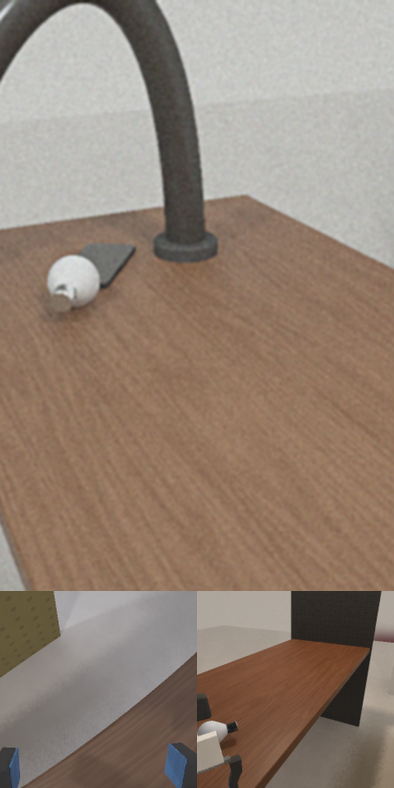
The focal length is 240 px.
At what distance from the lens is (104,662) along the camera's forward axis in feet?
2.83

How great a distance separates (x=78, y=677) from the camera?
0.84 meters

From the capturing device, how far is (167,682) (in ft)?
0.70

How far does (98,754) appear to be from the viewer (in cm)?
19.6

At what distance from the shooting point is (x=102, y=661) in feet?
2.83

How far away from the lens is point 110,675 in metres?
0.85
